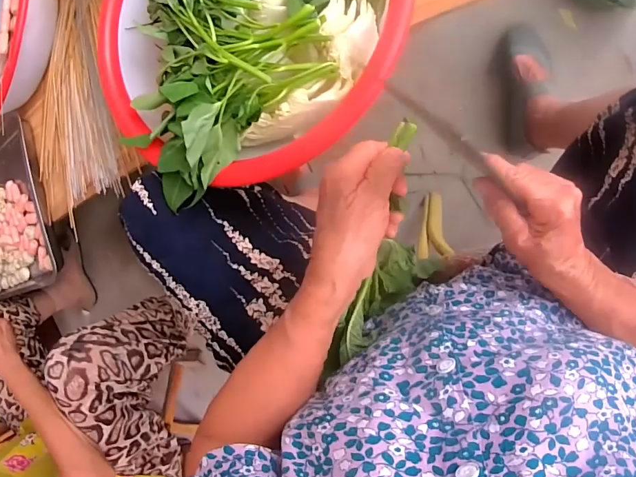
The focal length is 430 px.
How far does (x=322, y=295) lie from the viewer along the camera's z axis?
0.994 ft

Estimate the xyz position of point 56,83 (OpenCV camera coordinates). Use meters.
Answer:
(-0.489, -0.256, 0.627)

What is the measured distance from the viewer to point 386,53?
0.327 m

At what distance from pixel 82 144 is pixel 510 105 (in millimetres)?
732

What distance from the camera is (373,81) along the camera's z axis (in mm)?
336

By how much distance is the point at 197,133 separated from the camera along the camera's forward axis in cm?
36.2

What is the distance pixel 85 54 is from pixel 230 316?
52.0 cm

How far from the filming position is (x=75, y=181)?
2.147ft

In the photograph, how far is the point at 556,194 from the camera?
0.269 metres

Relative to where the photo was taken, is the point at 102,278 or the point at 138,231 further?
the point at 102,278

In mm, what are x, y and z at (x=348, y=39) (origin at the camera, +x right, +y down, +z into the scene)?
(24, -172, 340)

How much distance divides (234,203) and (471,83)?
48.2cm

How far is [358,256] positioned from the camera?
0.304 m

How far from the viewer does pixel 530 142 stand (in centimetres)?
61.6

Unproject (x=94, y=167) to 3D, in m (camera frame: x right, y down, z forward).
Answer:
(-0.377, -0.105, 0.631)

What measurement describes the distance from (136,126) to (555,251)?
449mm

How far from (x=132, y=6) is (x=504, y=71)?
0.580m

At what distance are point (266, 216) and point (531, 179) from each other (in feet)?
1.016

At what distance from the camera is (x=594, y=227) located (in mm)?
351
